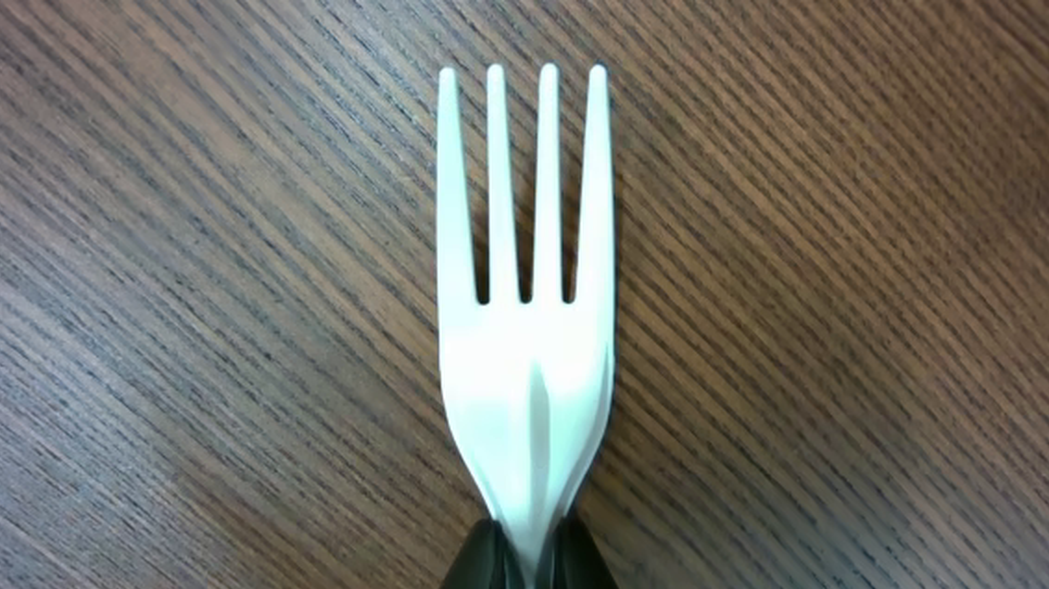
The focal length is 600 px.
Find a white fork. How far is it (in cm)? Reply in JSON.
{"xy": [527, 352], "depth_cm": 9.3}
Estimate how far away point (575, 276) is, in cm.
9.3
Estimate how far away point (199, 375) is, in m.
0.10
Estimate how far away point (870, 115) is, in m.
0.09
